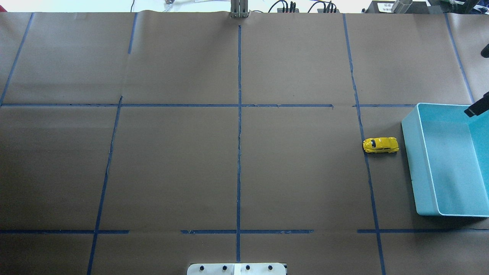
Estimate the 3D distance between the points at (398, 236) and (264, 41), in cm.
77.2
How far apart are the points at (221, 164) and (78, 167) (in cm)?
43.7
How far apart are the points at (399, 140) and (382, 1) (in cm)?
65.6
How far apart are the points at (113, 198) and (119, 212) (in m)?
0.048
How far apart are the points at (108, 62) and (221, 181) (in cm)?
59.1
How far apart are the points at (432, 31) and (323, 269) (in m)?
0.957
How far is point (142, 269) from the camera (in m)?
0.719
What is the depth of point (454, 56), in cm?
97.6
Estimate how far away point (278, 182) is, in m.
0.808
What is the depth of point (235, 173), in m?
0.815
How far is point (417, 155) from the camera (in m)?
0.777
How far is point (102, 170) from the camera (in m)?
0.819
